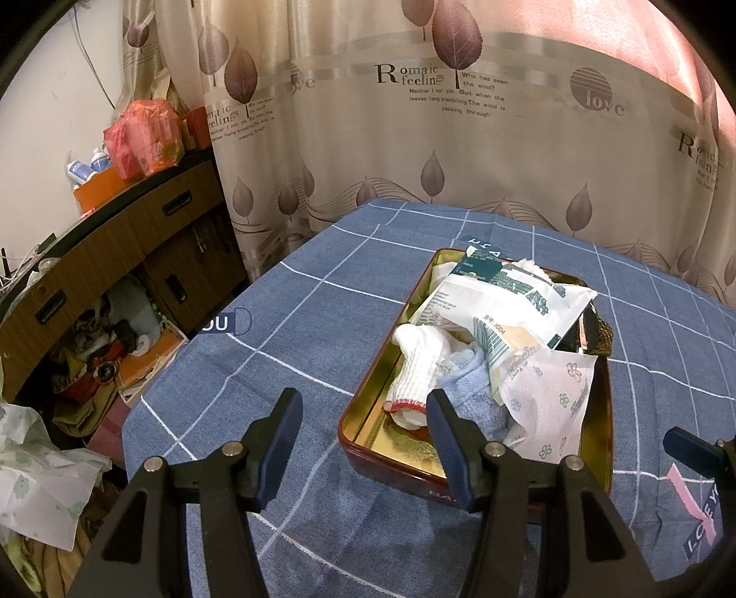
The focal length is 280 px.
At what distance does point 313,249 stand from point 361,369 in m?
0.22

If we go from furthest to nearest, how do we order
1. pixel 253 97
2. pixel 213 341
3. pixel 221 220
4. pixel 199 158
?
pixel 221 220
pixel 199 158
pixel 253 97
pixel 213 341

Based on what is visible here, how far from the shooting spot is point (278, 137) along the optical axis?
20.79 inches

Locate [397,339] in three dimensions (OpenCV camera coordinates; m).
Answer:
(0.025, 0.016, 0.204)

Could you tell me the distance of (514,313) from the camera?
0.15 metres

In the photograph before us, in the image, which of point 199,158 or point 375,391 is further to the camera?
point 199,158

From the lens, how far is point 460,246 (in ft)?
1.26

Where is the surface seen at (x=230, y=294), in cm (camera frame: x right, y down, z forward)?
(-42.9, -7.5, 84.2)

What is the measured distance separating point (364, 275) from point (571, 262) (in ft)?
1.02

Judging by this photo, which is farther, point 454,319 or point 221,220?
point 221,220

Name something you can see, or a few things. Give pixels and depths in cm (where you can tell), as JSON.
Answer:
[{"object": "white-and-green pack", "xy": [506, 299], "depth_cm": 16.0}, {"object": "red cuff", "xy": [408, 405], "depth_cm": 16.7}, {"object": "brown cabinet", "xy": [115, 244]}, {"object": "patterned curtain", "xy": [414, 138], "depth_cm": 43.0}, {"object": "flowered tissue pack", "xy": [548, 405], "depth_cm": 11.8}, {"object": "light blue cloth", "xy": [469, 391], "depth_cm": 14.7}]

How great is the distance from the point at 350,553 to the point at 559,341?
0.18m

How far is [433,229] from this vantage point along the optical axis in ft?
1.41

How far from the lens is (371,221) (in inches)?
18.09

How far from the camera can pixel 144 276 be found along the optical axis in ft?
2.02

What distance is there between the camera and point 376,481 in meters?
0.17

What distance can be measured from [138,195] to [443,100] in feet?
2.21

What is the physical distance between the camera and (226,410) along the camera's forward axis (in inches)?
8.66
